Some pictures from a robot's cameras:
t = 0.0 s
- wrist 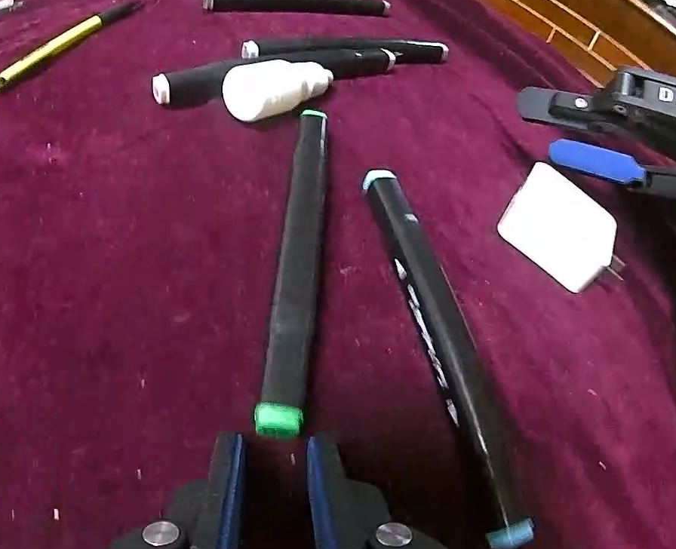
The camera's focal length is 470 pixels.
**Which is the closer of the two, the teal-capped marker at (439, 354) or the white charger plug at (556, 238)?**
teal-capped marker

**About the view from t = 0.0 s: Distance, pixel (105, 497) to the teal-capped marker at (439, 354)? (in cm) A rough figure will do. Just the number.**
11

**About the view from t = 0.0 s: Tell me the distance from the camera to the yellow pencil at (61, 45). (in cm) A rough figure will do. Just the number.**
22

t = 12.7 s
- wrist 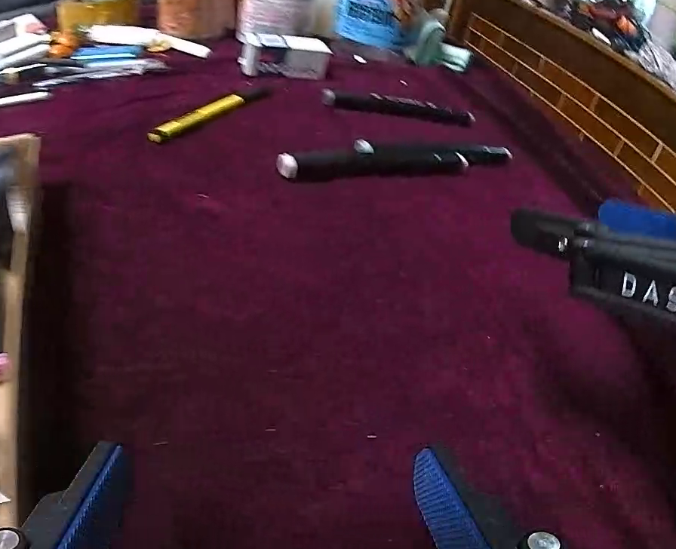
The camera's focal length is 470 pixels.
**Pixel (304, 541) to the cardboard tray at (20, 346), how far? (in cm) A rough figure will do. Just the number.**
12

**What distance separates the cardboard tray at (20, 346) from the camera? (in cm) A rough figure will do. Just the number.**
14

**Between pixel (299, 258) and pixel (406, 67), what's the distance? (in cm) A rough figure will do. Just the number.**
37

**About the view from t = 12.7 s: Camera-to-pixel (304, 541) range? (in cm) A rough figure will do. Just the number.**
14

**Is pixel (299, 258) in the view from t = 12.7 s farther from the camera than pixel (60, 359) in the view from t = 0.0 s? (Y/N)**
Y

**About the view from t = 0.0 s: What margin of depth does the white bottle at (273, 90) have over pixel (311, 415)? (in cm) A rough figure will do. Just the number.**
7

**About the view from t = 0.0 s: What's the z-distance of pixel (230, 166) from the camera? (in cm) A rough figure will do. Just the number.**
19

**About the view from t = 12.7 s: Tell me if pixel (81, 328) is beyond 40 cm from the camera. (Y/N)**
N

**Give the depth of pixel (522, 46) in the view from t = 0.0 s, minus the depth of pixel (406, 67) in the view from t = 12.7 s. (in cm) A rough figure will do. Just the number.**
-17

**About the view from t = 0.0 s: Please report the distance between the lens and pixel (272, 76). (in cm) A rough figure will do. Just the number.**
20

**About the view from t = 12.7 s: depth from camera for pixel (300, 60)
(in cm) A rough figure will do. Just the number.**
41

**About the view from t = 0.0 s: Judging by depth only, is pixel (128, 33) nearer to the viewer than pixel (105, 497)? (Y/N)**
N

